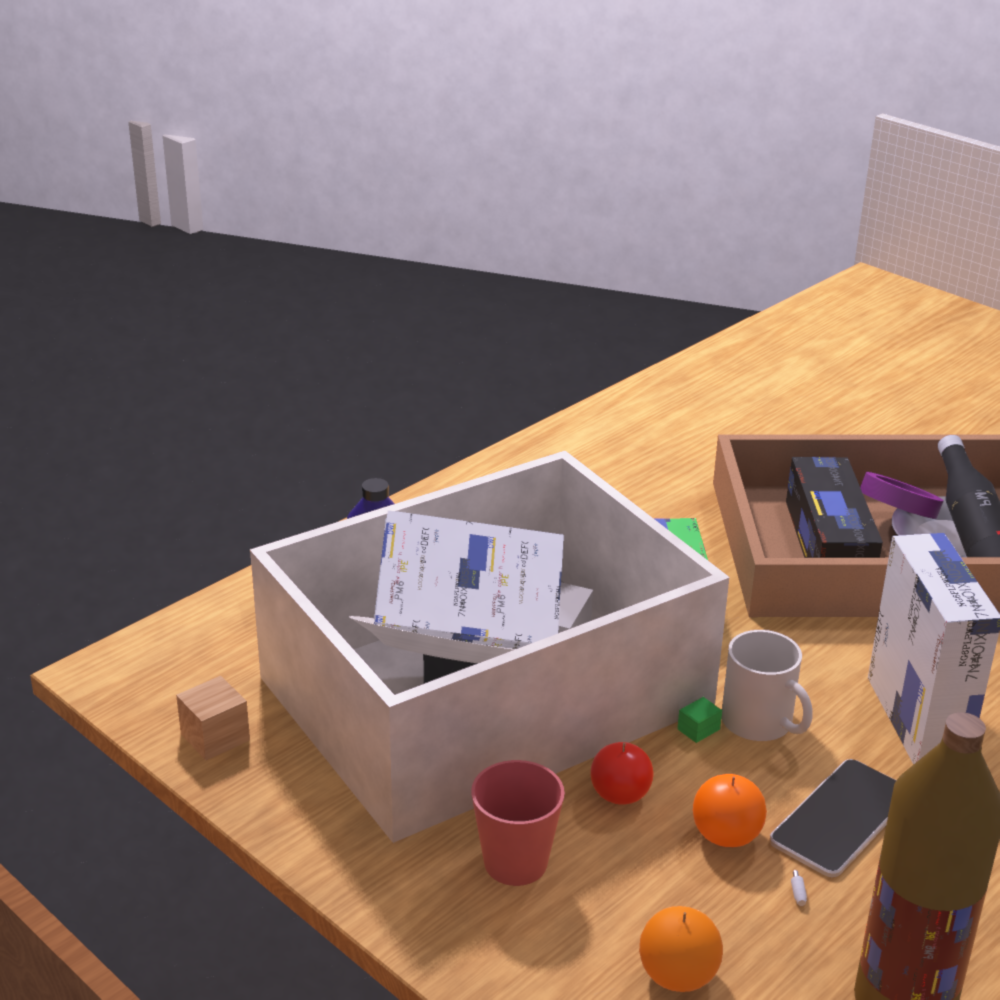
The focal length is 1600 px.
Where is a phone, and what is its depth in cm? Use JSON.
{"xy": [837, 819], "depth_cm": 157.6}
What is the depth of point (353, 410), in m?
3.668
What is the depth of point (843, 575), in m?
1.845
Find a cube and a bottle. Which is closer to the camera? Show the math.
Cube: at (213, 717), depth ≈ 162.7 cm
Bottle: at (932, 871), depth ≈ 126.1 cm
Comparison: 126.1 < 162.7
Closer: bottle
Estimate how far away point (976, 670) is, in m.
1.589
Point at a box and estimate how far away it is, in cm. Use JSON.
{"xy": [830, 510], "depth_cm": 194.1}
